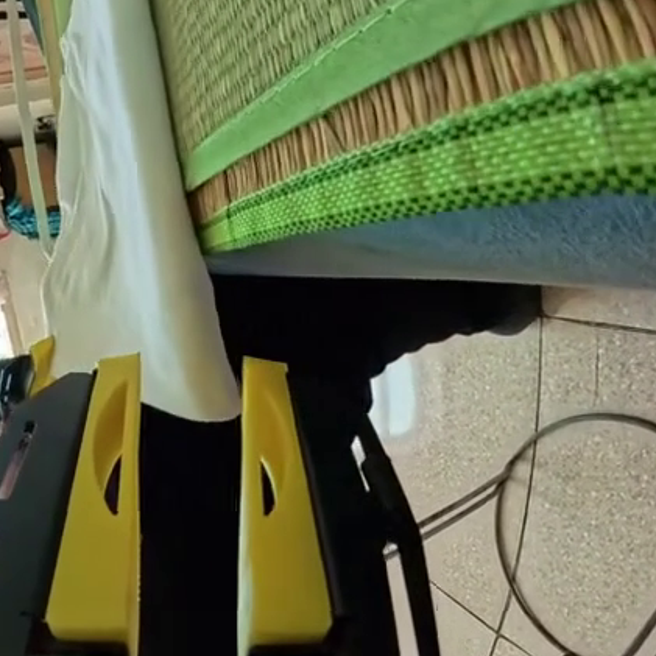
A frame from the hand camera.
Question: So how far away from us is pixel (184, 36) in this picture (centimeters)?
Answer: About 19.4cm from the camera.

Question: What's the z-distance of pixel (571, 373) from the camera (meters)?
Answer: Depth: 0.762m.

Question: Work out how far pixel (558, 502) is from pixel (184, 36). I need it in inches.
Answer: Best guess: 36.7in.

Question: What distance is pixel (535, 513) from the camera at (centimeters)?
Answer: The depth is 84.1cm.

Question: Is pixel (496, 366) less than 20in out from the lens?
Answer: No.

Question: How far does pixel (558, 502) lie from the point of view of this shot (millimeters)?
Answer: Its depth is about 794mm.

